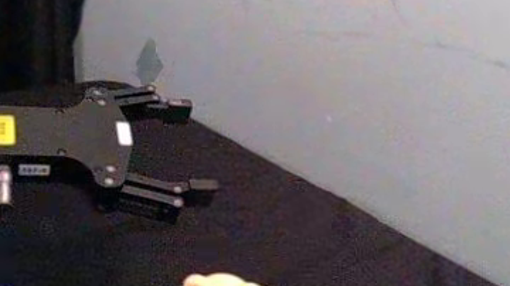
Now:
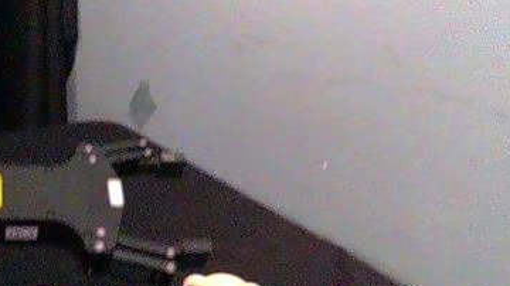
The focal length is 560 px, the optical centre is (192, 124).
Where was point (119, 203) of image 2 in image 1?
[128, 143]
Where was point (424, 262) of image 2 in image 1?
[423, 211]
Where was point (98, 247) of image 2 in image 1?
[108, 182]
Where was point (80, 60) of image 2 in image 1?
[86, 19]
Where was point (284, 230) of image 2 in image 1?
[287, 181]
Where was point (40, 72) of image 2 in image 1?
[47, 32]
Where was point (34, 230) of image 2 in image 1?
[46, 166]
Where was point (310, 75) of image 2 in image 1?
[315, 29]
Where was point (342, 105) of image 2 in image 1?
[345, 58]
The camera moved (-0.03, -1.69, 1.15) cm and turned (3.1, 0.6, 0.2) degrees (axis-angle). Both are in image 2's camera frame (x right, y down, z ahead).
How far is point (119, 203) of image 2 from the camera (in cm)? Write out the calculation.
Same point in image 1: (128, 143)
Lens distortion: small
Corrected for the turn = (128, 143) rotated by (-3.1, -0.6, -0.2) degrees = (122, 174)
Disparity in y = 174 - 203 = -29 px
Pixels from centre = 174 - 124 = 50 px
Depth = (focal length * move down - pixels from centre * move ahead) / disparity = (560 * (-1.69) - 50 * 1.15) / (-29) = (-946.4 - 57.5) / (-29) = -1003.9 / (-29) = 34.6 cm
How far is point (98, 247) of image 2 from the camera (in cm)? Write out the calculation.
Same point in image 1: (108, 182)
Lens distortion: small
Corrected for the turn = (108, 182) rotated by (-3.1, -0.6, -0.2) degrees = (102, 213)
Disparity in y = 213 - 247 = -34 px
Pixels from centre = 213 - 124 = 89 px
Depth = (focal length * move down - pixels from centre * move ahead) / disparity = (560 * (-1.69) - 89 * 1.15) / (-34) = (-946.4 - 102.35) / (-34) = -1048.75 / (-34) = 30.8 cm
